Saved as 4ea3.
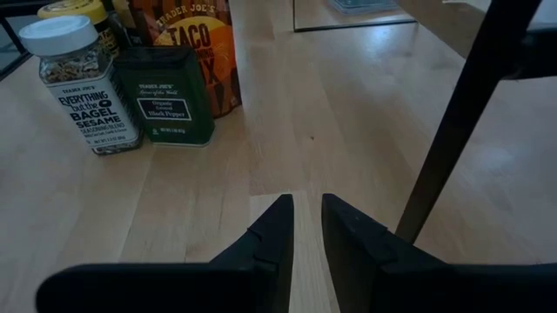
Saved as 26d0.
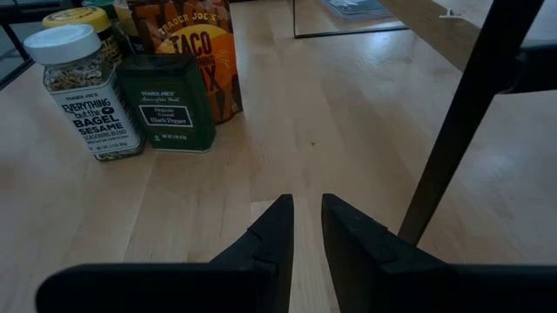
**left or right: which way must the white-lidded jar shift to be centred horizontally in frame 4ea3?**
Right.

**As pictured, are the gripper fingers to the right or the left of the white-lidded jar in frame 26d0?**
Right.

